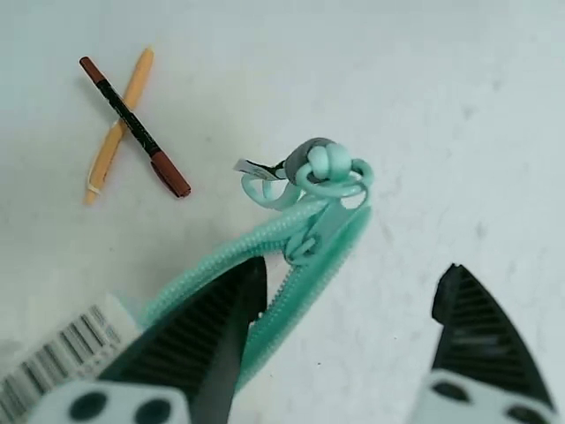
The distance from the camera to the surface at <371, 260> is 0.313 meters.
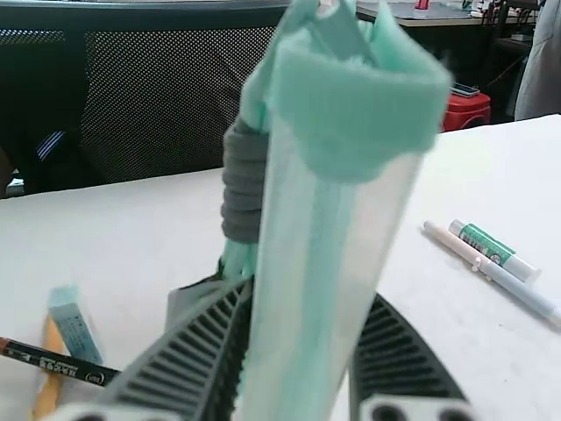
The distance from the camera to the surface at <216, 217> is 0.375 meters.
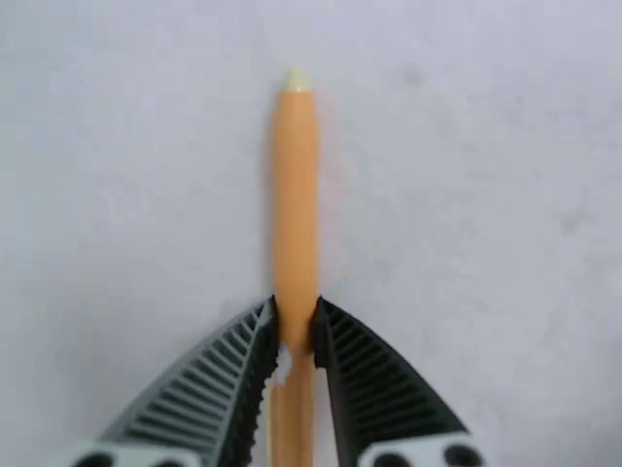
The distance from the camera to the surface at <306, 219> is 0.132 meters.
